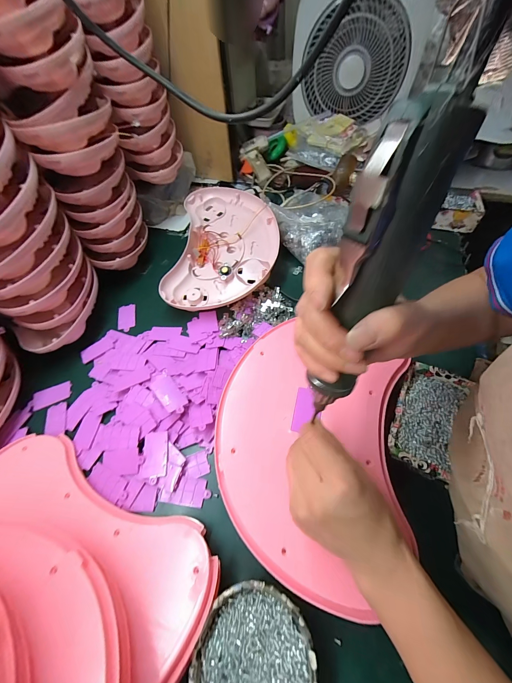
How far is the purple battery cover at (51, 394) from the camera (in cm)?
45.7
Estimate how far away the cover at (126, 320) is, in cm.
54.6
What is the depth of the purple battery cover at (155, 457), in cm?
37.4
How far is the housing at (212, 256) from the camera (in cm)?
57.2
